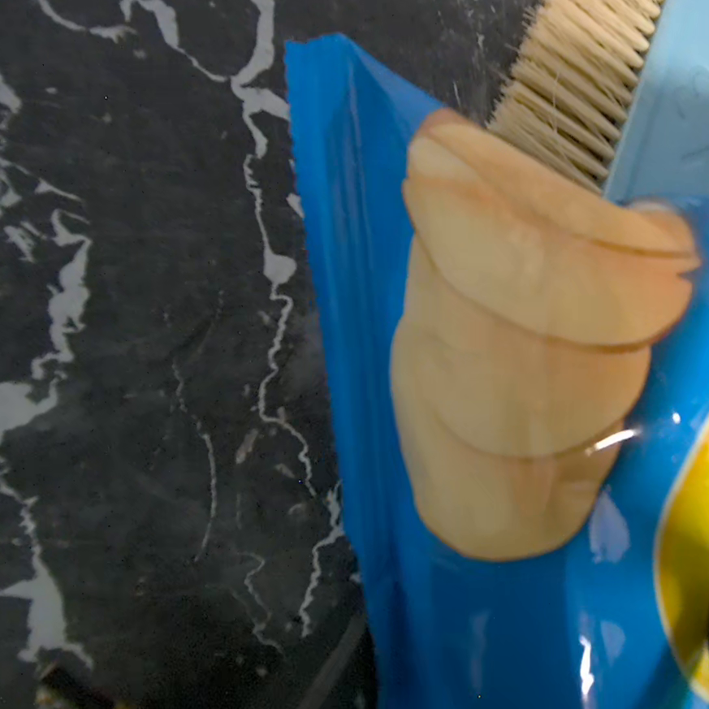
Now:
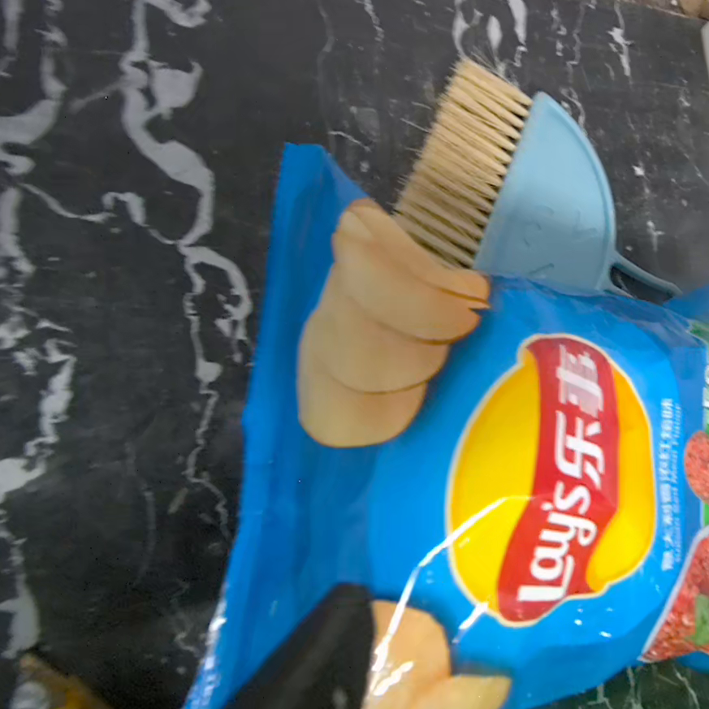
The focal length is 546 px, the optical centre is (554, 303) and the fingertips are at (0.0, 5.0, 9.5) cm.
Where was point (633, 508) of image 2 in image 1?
out of view
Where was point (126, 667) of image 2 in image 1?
[189, 670]
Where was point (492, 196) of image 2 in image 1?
[643, 47]
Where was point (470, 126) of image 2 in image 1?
out of view
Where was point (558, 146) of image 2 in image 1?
out of view
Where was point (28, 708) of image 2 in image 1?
out of view
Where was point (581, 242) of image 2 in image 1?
out of view
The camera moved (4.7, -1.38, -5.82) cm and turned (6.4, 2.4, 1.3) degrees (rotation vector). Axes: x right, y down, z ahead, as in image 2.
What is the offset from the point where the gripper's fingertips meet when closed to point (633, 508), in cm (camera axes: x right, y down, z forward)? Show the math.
Match in image 1: out of view, so can't triangulate
Depth by eye ≈ 16.8 cm
Right of the camera ≈ 2.4 cm
Down from the camera ≈ 5.9 cm
From the fingertips = (right, down, depth) − fingertips = (2.4, 5.9, 16.8) − (0.0, 5.0, 9.5) = (2.4, 0.9, 7.3) cm
Between the fingers? no
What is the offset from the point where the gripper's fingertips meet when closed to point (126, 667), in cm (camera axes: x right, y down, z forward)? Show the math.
Match in image 1: (189, 670)
Lens distortion: small
With the camera's turn undone = (189, 670) rotated by (-6.4, -2.4, -1.3) degrees = (130, 790)
Disparity in y = 790 − 667 = 123 px
Pixels from centre = 790 − 303 = 487 px
Depth = (focal length × move down − pixels from centre × move ahead) / disparity = (546 × (-1.38) − 487 × (-5.82)) / 123 = (-753.48 − (-2834.34)) / 123 = 2080.86 / 123 = 16.9 cm
Right of the camera ≈ -13.3 cm
Down from the camera ≈ 10.6 cm
From the fingertips = (right, down, depth) − fingertips = (-13.3, 10.6, 16.9) − (0.0, 5.0, 9.5) = (-13.3, 5.6, 7.4) cm
Between the fingers? no
